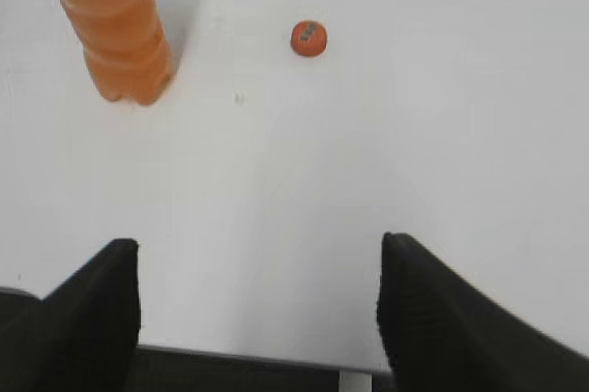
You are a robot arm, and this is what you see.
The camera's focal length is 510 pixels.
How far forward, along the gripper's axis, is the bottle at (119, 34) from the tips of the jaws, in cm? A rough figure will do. That'd be 22 cm.
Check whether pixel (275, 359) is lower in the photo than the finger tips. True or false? True.
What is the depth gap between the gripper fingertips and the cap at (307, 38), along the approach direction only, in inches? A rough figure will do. Close to 12 in.
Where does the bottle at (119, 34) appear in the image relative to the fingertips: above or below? The bottle at (119, 34) appears above the fingertips in the image.
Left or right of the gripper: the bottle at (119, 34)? Left, no doubt.
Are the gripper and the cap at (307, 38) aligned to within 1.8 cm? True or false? false
